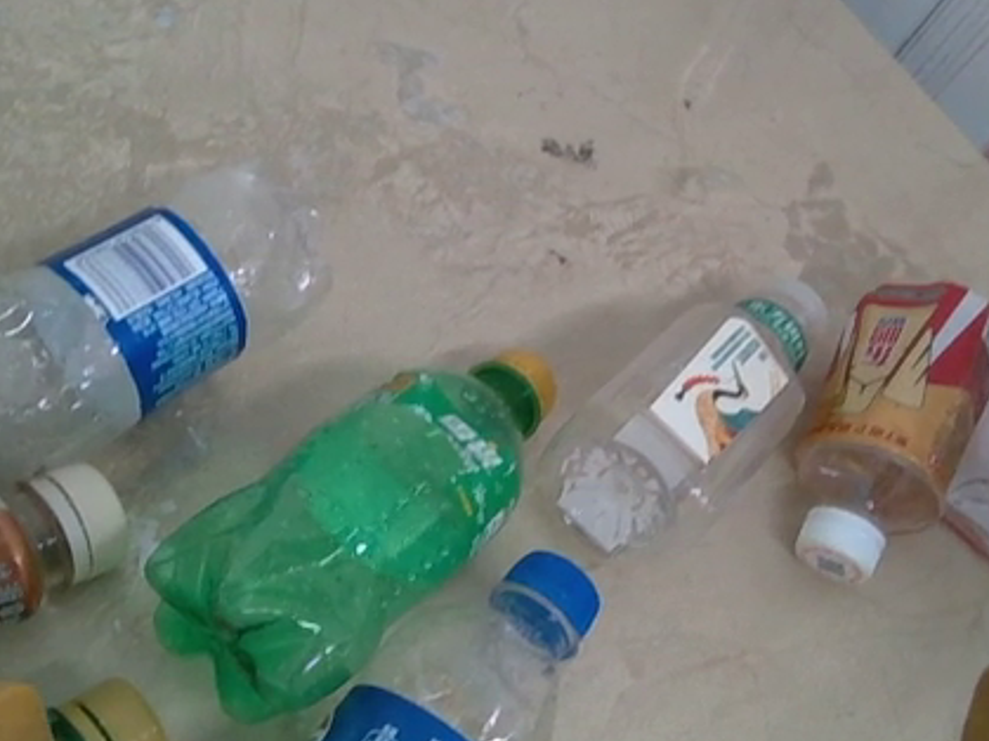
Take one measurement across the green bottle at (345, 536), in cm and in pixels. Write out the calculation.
Physical span ≈ 5.4 cm
Edges: (288, 456), (401, 614)
Span in the image = √((401 − 288)² + (614 − 456)²) = 194 px
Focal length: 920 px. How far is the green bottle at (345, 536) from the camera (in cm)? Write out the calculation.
Distance = focal length × physical span ÷ span in the image = 920 × 5.4 ÷ 194 = 25.6 cm
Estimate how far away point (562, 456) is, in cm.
32.0
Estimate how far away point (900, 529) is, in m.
0.37
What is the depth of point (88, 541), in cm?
25.1
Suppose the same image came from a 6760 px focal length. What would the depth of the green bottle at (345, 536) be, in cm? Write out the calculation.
Distance = focal length × physical span ÷ span in the image = 6760 × 5.4 ÷ 194 = 188.2 cm
